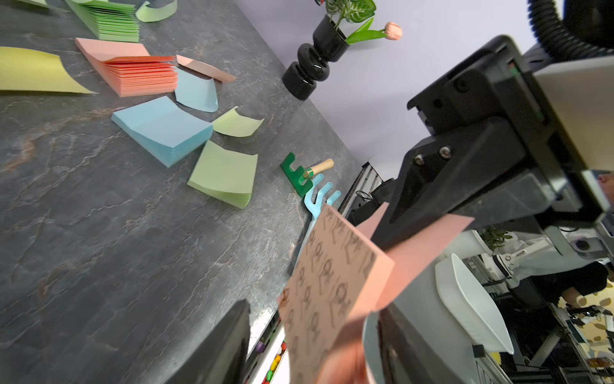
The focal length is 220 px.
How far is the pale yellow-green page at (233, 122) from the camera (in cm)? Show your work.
Actual size ≈ 5.9 cm
Edge pixels: (220, 116), (254, 131)
Apparent size = sqrt((254 - 220)^2 + (131 - 116)^2) = 37 px
Depth = focal length * actual size / apparent size = 220 * 5.9 / 37 = 35.1 cm
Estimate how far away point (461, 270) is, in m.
0.631
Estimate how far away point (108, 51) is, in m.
0.272
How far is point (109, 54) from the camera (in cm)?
27.1
